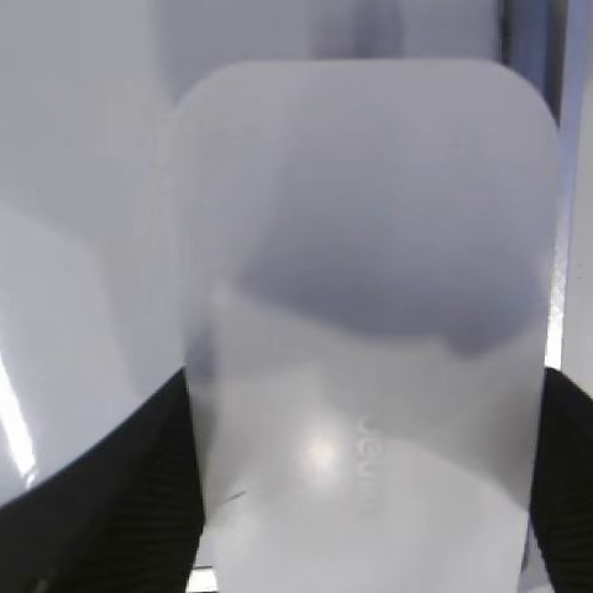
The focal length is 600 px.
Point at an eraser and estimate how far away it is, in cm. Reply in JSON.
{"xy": [365, 321], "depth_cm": 9.8}
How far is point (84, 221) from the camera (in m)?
0.15
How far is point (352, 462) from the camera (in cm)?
10.6
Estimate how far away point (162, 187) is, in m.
0.15
